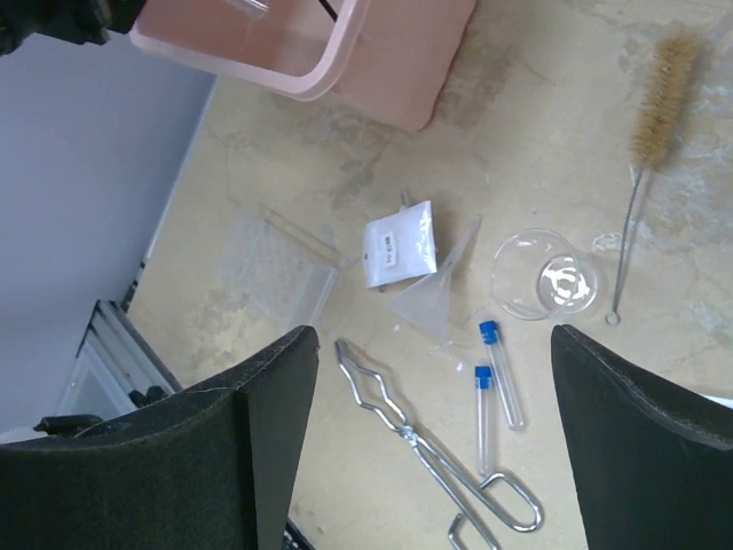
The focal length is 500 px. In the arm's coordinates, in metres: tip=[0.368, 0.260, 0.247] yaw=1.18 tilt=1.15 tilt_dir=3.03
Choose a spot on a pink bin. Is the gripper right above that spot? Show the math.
Pink bin: at (377, 56)
Going straight down, the gripper lands at: (611, 355)
Gap right in the picture ≈ -0.122 m
Gap up in the picture ≈ 0.207 m
Picture right, in the arm's axes = (cos(yaw), sin(yaw)) = (cos(1.18), sin(1.18)) = (0.381, 0.925)
Picture up, in the arm's axes = (-sin(yaw), cos(yaw)) = (-0.925, 0.381)
Move = gap right × picture right + gap up × picture up = -0.122 × (0.381, 0.925) + 0.207 × (-0.925, 0.381) = (-0.238, -0.034) m
Target = tip + move = (0.368, 0.260) + (-0.238, -0.034) = (0.130, 0.226) m
Distance to move = √((-0.238)² + (-0.034)²) = 0.240 m
Lined up (within 0.02 m)? 0.240 ≥ 0.02, so no
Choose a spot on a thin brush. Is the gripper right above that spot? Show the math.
Thin brush: at (677, 48)
Going straight down, the gripper lands at: (611, 355)
Gap right in the picture ≈ 0.061 m
Gap up in the picture ≈ 0.198 m
Picture right, in the arm's axes = (cos(yaw), sin(yaw)) = (cos(1.18), sin(1.18)) = (0.381, 0.925)
Picture up, in the arm's axes = (-sin(yaw), cos(yaw)) = (-0.925, 0.381)
Move = gap right × picture right + gap up × picture up = 0.061 × (0.381, 0.925) + 0.198 × (-0.925, 0.381) = (-0.160, 0.132) m
Target = tip + move = (0.368, 0.260) + (-0.160, 0.132) = (0.208, 0.392) m
Distance to move = √((-0.160)² + 0.132²) = 0.207 m
Lined up (within 0.02 m)? 0.207 ≥ 0.02, so no
